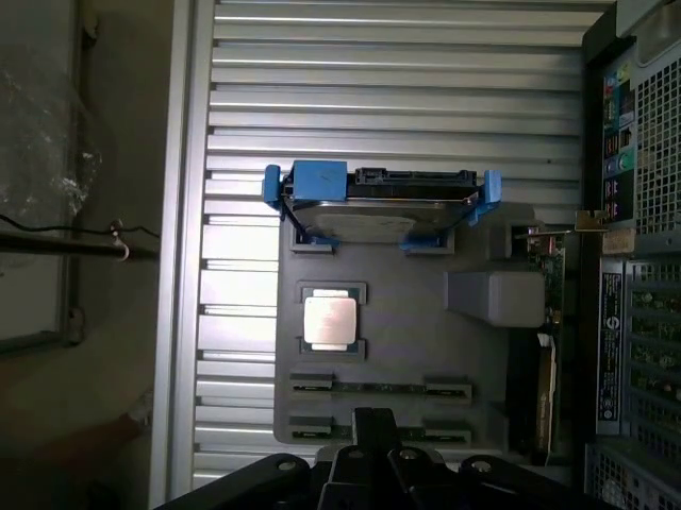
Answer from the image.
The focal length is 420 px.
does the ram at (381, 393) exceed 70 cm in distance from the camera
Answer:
No
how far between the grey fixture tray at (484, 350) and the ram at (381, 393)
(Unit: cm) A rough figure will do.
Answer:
About 9 cm
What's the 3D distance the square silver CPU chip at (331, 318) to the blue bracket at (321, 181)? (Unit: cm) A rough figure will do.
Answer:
About 16 cm
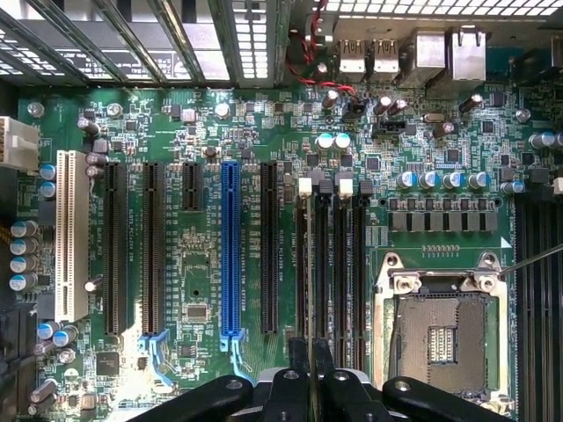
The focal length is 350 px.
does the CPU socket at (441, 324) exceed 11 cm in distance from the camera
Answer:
Yes
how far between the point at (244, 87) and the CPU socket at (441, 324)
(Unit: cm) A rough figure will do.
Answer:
About 17 cm
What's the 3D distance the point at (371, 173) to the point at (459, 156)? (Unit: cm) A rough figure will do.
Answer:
About 5 cm
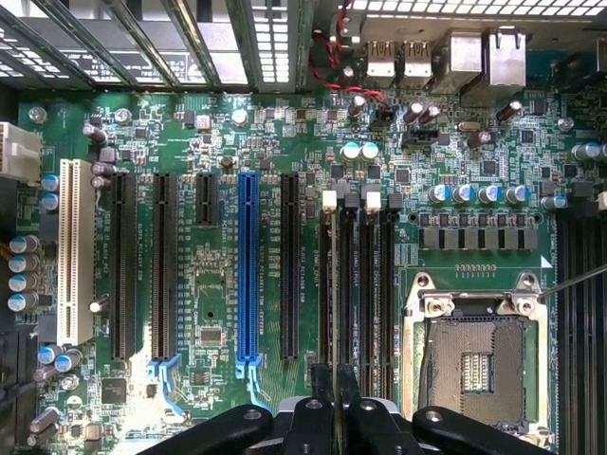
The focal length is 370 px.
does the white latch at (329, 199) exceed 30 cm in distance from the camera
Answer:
No
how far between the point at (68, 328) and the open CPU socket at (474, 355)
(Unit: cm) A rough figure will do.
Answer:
About 20 cm
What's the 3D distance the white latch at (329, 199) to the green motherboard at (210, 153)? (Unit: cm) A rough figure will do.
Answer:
About 7 cm
